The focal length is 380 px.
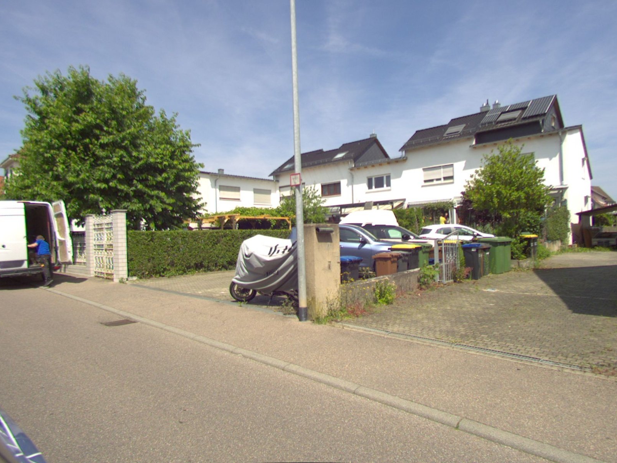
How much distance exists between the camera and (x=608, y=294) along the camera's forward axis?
297 inches

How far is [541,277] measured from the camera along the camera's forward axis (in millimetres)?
10275

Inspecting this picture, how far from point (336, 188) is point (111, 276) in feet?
82.2

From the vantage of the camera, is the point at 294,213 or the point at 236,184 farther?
the point at 236,184

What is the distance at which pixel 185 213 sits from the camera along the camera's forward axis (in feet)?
60.5

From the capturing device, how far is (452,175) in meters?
27.9

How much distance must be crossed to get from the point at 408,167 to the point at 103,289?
2438cm

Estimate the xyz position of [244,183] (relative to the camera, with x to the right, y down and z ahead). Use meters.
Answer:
(-6.31, -4.58, 37.79)

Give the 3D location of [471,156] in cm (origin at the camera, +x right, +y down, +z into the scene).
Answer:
(1129, -510, 2675)

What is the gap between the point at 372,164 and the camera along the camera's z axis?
3177cm

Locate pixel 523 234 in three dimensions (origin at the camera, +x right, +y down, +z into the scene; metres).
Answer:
(7.30, 0.09, 13.07)

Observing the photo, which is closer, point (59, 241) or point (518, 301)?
point (518, 301)

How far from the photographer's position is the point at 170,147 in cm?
1689

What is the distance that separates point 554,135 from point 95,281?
25.4 m

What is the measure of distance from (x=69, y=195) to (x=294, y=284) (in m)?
11.5

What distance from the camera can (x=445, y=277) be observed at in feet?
32.7

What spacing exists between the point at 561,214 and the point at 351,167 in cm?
1672

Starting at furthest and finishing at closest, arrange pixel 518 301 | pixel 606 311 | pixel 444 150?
pixel 444 150 > pixel 518 301 > pixel 606 311

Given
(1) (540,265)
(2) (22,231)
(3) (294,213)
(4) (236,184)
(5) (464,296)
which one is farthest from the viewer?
(4) (236,184)

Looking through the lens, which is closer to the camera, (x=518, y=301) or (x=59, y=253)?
(x=518, y=301)

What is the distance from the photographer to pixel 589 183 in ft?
95.8

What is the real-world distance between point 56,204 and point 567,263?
57.1 feet

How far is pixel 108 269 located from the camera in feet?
42.3
